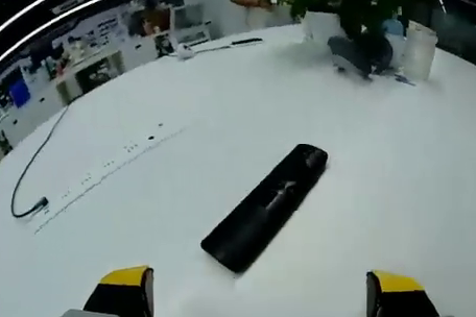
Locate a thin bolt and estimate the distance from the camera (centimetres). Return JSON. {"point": null, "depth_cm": null}
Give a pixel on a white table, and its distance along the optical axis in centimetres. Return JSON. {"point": [420, 206], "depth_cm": 17.9}
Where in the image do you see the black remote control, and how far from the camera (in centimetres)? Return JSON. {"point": [267, 206], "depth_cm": 18.2}
